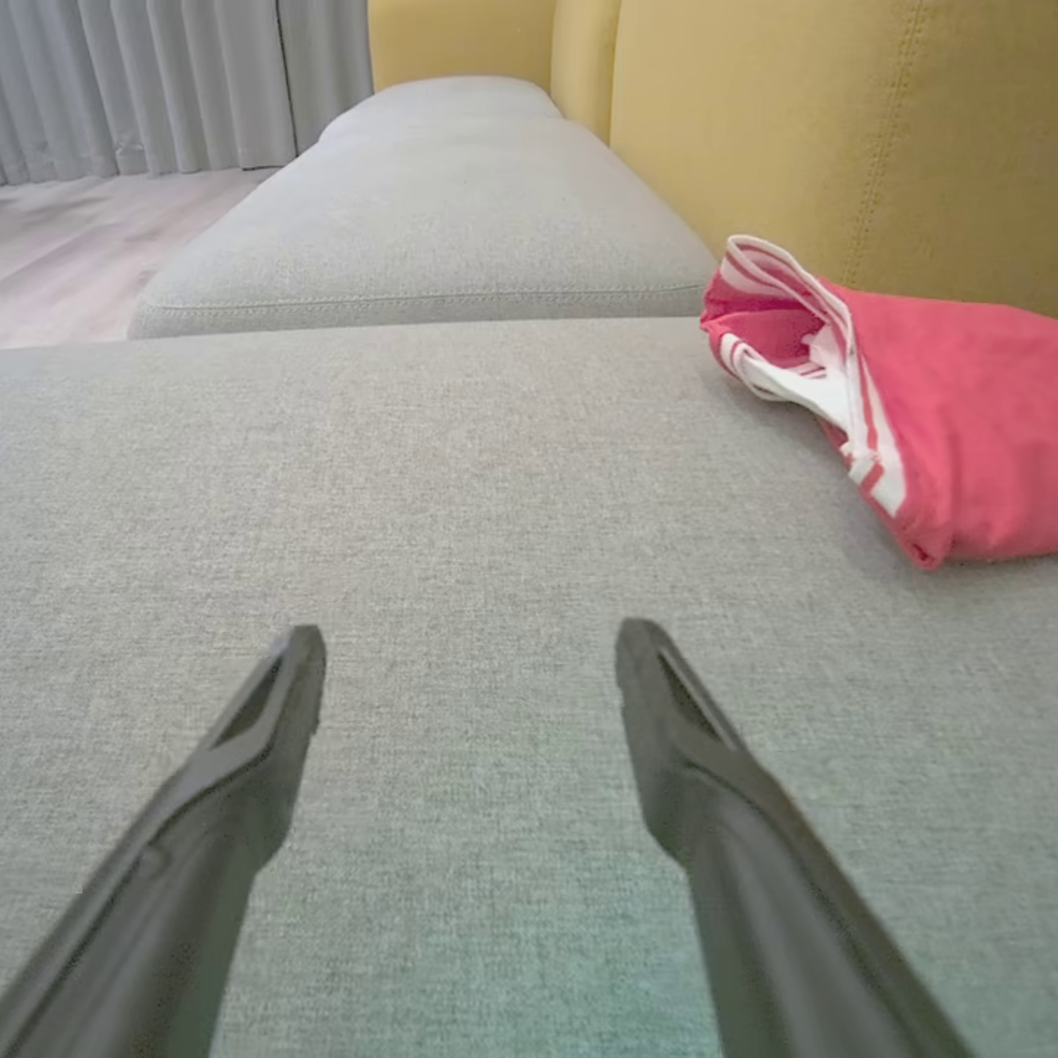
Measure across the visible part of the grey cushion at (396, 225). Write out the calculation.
True size ≈ 48.0 cm
Opposite edges: (205, 233), (675, 214)
Size in pixels = √((675 − 205)² + (233 − 214)²) = 470 px
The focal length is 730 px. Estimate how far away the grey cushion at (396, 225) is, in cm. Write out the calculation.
Distance from the camera = focal length × true size / size in pixels = 730 × 48.0 / 470 = 74.6 cm
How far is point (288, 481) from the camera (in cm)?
26.3
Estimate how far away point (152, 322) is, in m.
0.640
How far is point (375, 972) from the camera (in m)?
0.143
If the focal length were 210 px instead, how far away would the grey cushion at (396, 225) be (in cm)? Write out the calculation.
Distance from the camera = focal length × true size / size in pixels = 210 × 48.0 / 470 = 21.4 cm
